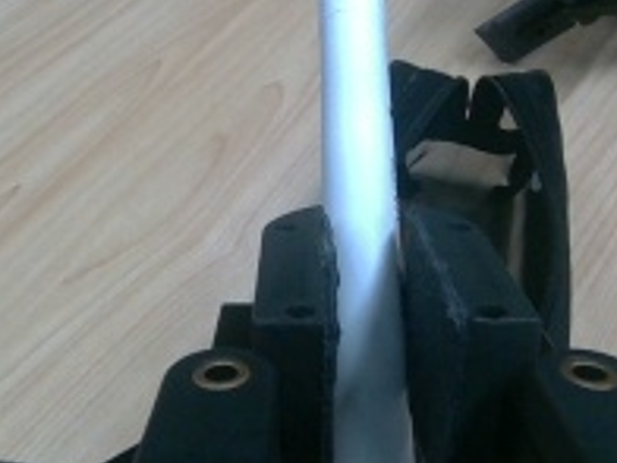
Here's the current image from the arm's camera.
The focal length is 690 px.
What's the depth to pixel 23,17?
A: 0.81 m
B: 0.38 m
B

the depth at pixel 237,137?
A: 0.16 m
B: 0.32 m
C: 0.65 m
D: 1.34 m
B

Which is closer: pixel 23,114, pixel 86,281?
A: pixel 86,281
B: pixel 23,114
A

